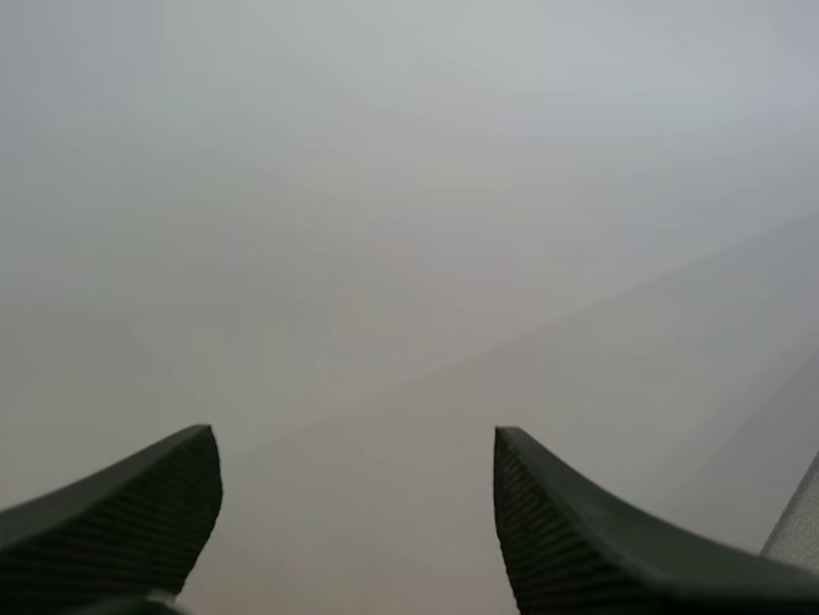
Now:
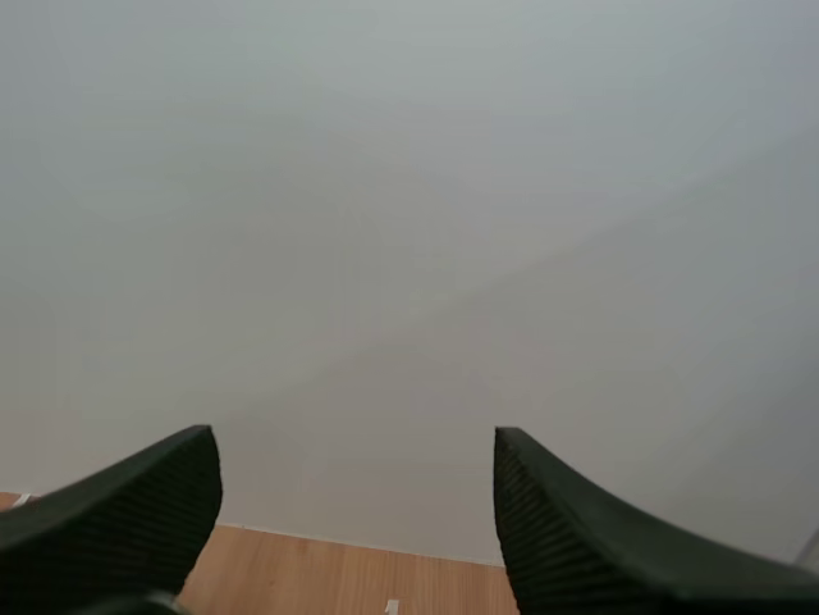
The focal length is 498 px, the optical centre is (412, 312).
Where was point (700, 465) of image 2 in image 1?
hidden
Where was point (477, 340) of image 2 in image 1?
[402, 434]
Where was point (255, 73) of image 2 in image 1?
[207, 170]
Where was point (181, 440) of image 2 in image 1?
on the gripper
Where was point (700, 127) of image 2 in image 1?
[606, 256]
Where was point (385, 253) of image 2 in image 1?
[318, 344]
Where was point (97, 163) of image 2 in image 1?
[31, 234]
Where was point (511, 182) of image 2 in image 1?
[440, 289]
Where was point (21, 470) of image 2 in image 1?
out of view
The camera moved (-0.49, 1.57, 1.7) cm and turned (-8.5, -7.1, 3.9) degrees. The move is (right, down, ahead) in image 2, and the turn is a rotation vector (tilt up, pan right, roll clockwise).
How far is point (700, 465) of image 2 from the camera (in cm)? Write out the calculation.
Match in image 1: hidden, so can't triangulate
Depth by eye ≈ 48.2 cm
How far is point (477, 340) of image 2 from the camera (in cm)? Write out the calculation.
Match in image 1: (402, 434)
Lens distortion: small
With the camera's turn undone = (402, 434) rotated by (8.5, 7.1, -3.9) degrees = (469, 357)
Disparity in y = 357 - 340 = 17 px
Pixels from centre = 357 - 312 = 45 px
Depth = (focal length × move down - pixels from centre × move ahead) / disparity = (498 × 1.57 - 45 × 1.7) / 17 = (781.86 - 76.5) / 17 = 705.36 / 17 = 41.5 cm
